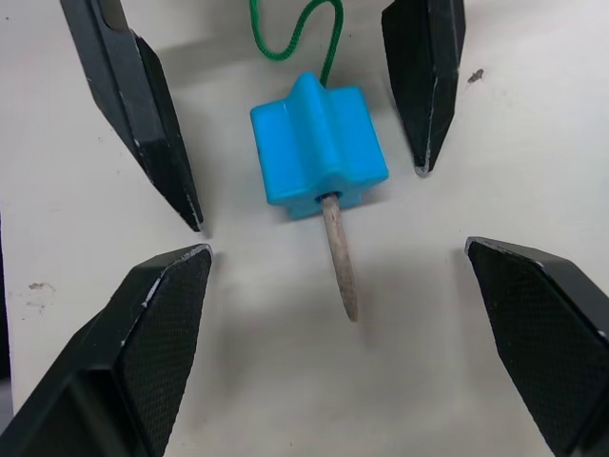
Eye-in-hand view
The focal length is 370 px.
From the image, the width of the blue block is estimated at 32 mm.
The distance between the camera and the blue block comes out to 95 mm.
